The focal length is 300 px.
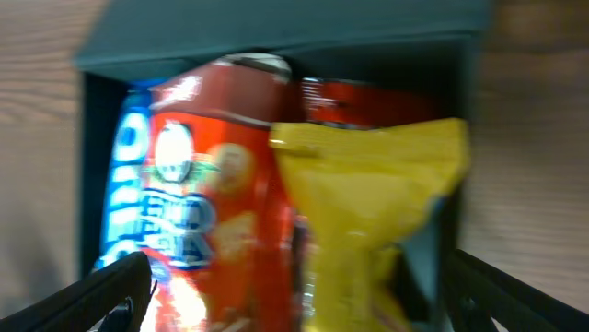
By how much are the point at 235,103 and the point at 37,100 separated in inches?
12.55

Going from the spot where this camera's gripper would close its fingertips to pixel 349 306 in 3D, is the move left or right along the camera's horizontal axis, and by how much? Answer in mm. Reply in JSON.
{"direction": "right", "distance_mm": 17}

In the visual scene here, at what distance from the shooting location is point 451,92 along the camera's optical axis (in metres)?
0.152

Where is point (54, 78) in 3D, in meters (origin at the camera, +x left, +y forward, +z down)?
(0.239, 0.298, -0.086)

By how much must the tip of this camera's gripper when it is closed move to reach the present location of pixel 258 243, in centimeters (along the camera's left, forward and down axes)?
(1.3, 2.6, -0.3)

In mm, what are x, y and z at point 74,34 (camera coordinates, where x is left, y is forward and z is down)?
(209, 284, -125)

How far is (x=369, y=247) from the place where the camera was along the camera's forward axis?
0.298ft

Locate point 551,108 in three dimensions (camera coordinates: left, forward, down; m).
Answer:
(-0.130, 0.148, -0.028)

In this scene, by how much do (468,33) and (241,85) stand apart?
77 mm

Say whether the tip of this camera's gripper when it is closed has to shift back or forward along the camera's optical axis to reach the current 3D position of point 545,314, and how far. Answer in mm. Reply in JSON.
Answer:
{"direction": "back", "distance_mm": 39}

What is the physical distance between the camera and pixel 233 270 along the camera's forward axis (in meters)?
0.111

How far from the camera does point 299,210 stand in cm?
10.4

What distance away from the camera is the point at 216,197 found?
107mm

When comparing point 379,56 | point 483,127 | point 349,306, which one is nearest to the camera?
point 349,306

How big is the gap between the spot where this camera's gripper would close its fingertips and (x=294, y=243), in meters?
0.047

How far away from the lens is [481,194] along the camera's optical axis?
16.1 cm

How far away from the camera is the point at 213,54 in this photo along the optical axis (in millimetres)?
125

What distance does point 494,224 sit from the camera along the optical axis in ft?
0.522

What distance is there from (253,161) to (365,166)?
4.3 cm

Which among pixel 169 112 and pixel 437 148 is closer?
pixel 437 148

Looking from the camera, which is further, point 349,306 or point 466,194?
point 466,194

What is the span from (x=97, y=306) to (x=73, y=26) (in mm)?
314

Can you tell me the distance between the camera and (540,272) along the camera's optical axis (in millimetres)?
152

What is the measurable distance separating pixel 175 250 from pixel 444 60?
0.121 meters

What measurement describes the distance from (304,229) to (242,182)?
0.044 metres

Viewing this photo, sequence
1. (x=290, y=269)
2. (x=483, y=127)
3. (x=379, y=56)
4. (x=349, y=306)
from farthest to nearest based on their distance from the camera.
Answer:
(x=483, y=127), (x=290, y=269), (x=379, y=56), (x=349, y=306)
